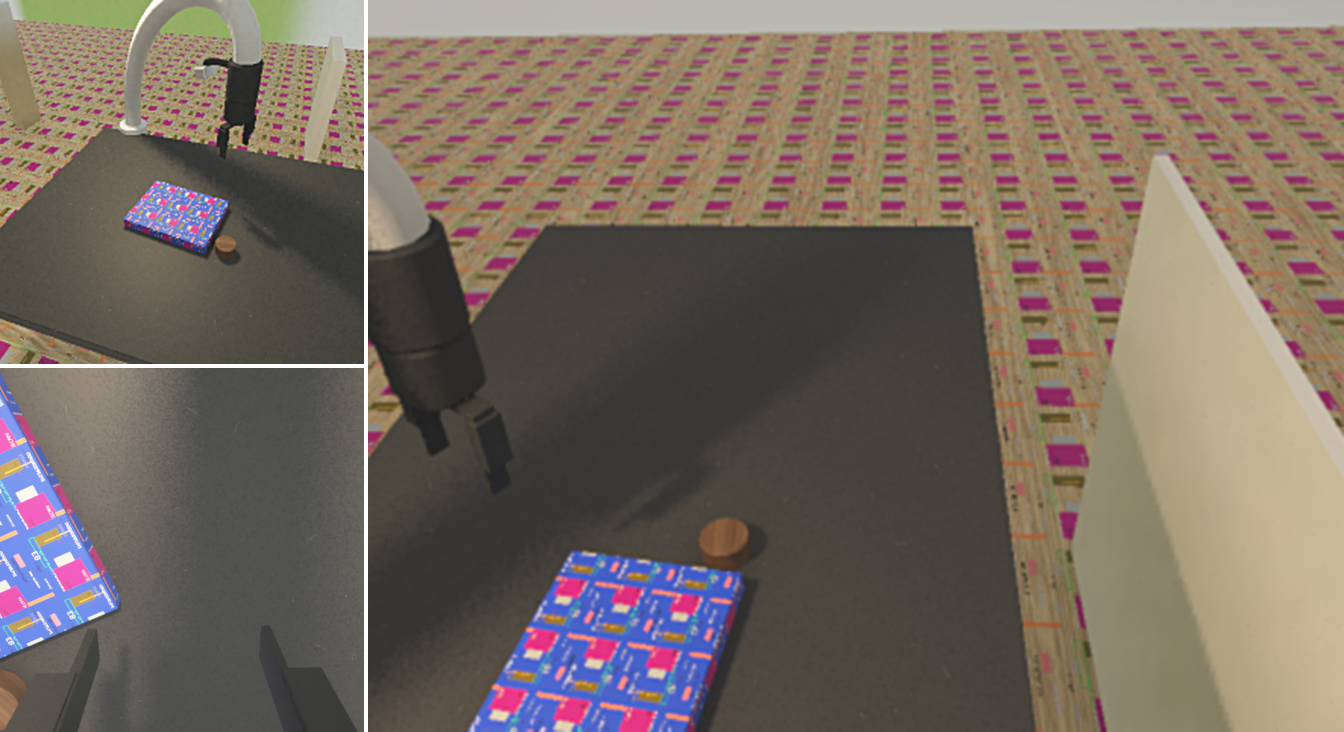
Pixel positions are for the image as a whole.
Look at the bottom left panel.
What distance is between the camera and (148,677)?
325 mm

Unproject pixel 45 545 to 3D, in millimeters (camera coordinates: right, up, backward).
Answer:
(-95, 3, -263)

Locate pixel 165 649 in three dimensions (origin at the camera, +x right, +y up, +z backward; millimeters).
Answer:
(-14, -85, -318)

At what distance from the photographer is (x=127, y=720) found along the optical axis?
0.337 meters

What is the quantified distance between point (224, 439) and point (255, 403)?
3.3 centimetres

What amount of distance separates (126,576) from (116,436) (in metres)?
0.107

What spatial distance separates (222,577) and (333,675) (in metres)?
0.142

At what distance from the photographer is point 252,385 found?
0.846 feet

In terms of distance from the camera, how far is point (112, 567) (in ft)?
0.962

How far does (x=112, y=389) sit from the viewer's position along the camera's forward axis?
0.255m

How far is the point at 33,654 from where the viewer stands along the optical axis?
0.313 m

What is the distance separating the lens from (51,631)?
0.930 ft

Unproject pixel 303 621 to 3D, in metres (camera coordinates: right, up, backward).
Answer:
(0.104, -0.061, -0.316)

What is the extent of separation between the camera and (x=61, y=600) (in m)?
0.276

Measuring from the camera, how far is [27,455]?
0.245m
